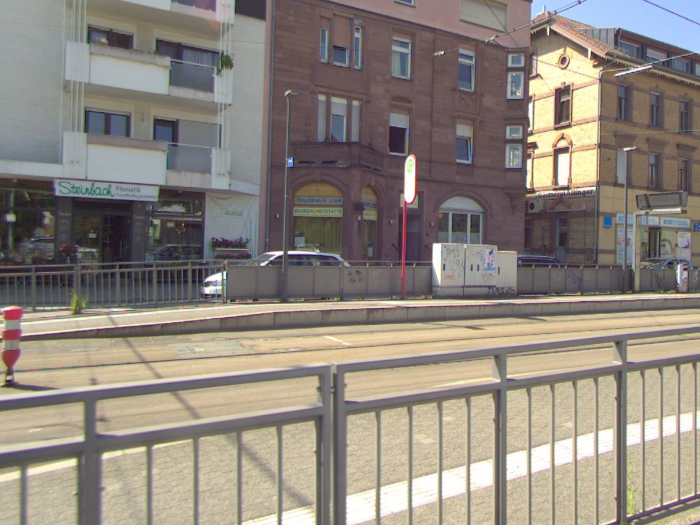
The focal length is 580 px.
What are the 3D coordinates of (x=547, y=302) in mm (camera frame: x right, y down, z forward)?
(5046, 991, 14560)

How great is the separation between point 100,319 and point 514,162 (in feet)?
80.9

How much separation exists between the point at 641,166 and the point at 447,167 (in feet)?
48.8

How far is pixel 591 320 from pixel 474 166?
16068 millimetres

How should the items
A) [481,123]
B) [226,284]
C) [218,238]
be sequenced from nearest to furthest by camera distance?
[226,284], [218,238], [481,123]

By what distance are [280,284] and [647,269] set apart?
13.6 metres

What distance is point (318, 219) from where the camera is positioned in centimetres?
2440

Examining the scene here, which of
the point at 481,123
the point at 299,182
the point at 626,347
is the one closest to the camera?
the point at 626,347

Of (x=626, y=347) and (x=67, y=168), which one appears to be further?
(x=67, y=168)

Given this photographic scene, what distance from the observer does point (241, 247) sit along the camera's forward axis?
2274cm

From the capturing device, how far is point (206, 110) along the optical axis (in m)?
22.4

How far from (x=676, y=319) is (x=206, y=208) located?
53.8 ft

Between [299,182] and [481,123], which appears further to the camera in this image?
[481,123]

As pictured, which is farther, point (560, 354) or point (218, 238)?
point (218, 238)

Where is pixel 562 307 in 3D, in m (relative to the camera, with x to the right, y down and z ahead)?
(5.54, 1.14, 14.84)

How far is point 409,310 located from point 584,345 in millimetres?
3938

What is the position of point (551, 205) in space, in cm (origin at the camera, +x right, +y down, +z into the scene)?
(1264, -342, 3550)

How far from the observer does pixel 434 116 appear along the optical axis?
27.0 m

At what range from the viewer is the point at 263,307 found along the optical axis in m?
11.5

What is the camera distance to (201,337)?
1010 centimetres

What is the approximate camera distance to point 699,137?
1455 inches

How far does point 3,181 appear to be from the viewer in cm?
1967

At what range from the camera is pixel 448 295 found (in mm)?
15470
